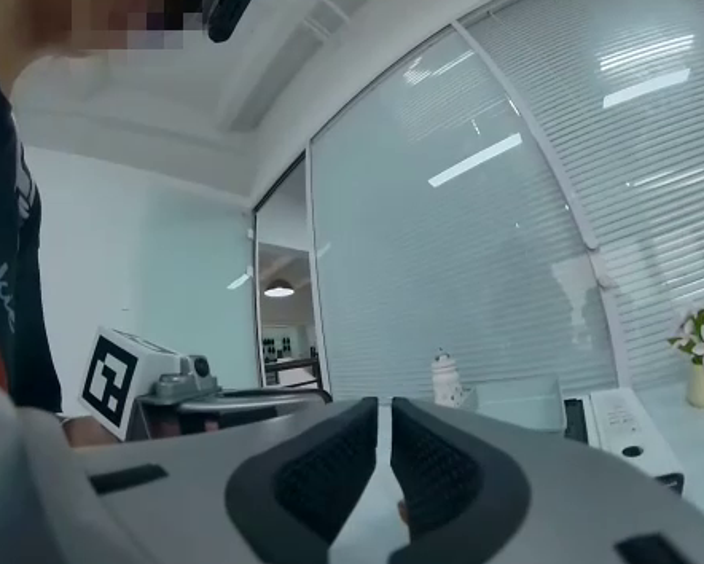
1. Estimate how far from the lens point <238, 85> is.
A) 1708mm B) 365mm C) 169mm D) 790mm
A)
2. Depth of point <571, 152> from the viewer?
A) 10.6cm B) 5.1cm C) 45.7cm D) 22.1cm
C)
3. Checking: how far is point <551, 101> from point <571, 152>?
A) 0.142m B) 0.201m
B)
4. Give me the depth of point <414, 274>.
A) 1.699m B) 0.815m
B)
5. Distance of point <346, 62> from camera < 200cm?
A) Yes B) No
A)
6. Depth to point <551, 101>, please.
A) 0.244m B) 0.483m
B)
